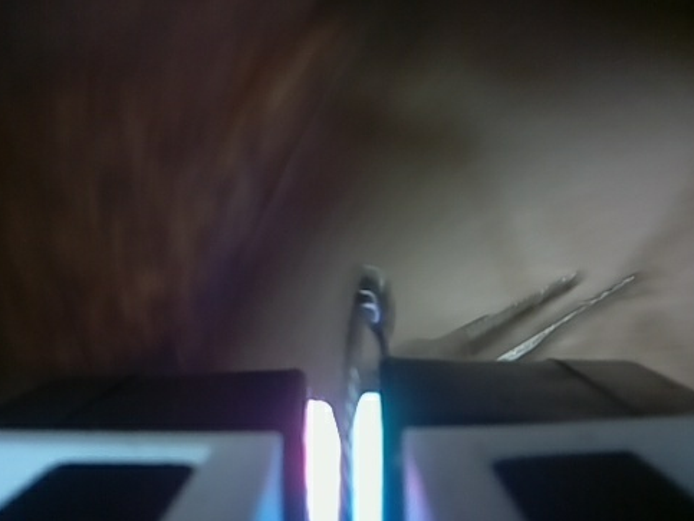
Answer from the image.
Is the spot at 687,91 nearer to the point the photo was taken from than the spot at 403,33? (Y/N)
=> Y.
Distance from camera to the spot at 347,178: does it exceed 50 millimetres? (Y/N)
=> Y.
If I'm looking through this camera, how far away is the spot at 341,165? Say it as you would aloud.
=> One hundred eighteen millimetres.
